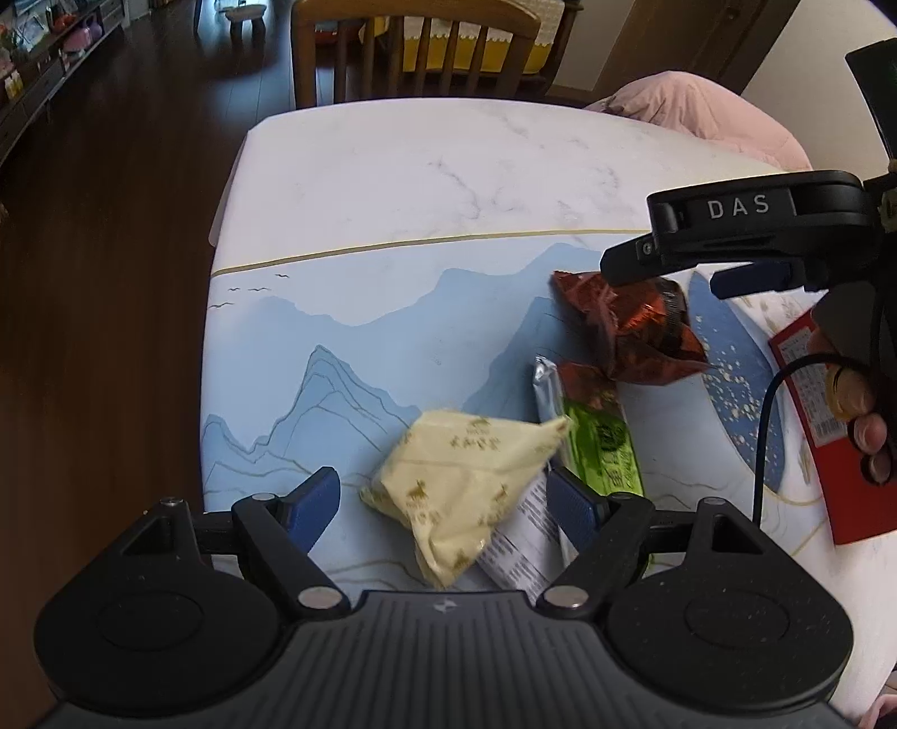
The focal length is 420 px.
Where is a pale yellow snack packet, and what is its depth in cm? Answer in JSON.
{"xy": [466, 488], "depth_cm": 14.6}
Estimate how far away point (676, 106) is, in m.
0.57
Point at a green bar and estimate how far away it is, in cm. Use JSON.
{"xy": [603, 449], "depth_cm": 18.5}
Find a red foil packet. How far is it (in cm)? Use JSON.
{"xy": [639, 328], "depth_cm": 18.6}
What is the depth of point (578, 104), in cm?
178.8
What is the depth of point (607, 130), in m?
0.38
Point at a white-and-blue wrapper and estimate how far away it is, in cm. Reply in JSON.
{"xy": [519, 547], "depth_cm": 17.2}
